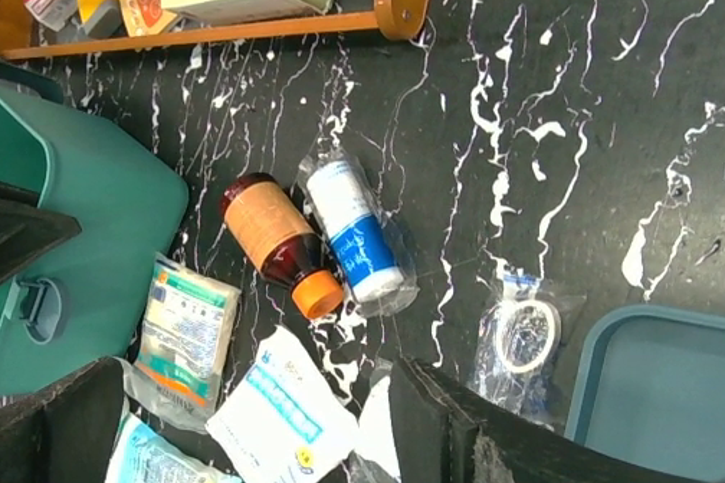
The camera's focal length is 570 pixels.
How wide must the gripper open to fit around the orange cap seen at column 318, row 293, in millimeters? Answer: 26 mm.
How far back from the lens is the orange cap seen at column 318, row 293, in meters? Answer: 0.334 m.
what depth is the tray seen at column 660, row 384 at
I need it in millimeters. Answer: 254 mm.
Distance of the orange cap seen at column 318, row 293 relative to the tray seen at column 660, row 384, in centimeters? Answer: 17.6 cm.
